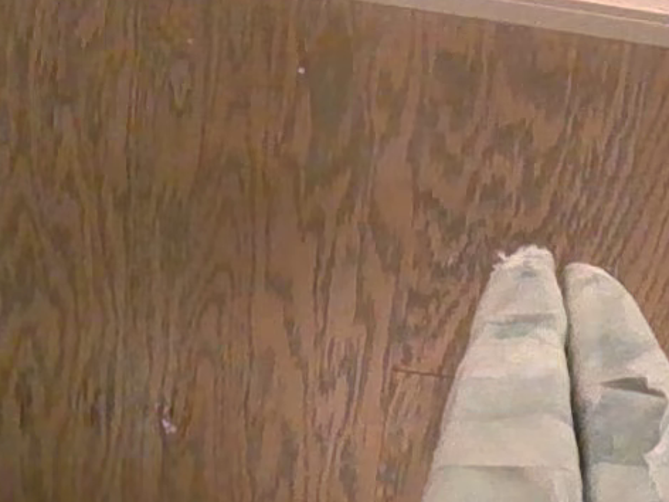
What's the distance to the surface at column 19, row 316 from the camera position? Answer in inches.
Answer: 23.2
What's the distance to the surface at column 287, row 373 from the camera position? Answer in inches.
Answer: 22.3
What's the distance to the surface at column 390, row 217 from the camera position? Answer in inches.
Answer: 22.2
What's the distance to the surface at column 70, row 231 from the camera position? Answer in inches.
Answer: 23.2
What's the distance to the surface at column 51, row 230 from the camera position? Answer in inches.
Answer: 23.2
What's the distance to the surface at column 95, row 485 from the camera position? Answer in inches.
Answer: 22.8
